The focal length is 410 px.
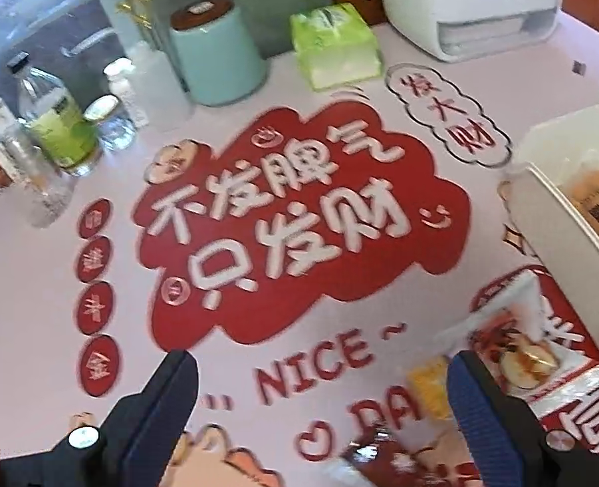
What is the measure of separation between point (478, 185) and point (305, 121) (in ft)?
0.721

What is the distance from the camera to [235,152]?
0.473m

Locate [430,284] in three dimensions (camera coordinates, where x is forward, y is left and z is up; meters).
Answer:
(0.323, -0.107, -0.033)

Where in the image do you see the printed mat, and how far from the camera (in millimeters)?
(254,226), 399 millimeters

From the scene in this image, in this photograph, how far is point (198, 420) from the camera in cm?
29.7

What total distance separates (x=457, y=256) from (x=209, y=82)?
38.6cm

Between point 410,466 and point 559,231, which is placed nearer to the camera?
point 410,466

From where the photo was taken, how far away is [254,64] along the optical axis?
52.4 cm

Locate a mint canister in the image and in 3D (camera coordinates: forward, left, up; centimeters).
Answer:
[216,52], at (47.4, 10.7, 24.3)

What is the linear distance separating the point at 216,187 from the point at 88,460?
396 mm

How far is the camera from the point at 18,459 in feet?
0.216

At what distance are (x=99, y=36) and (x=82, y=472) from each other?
2.013 ft

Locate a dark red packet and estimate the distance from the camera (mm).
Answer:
[397,478], 228 mm

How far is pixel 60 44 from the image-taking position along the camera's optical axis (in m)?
0.479

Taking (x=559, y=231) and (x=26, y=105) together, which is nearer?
(x=559, y=231)

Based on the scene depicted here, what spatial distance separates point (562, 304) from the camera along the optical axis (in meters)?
0.281

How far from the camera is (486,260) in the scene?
322mm

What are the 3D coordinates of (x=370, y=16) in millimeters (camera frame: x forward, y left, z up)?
(581, -111, 366)

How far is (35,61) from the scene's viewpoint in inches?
18.82

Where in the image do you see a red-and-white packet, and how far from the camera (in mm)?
(520, 352), 212 mm

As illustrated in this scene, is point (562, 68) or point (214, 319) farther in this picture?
point (562, 68)
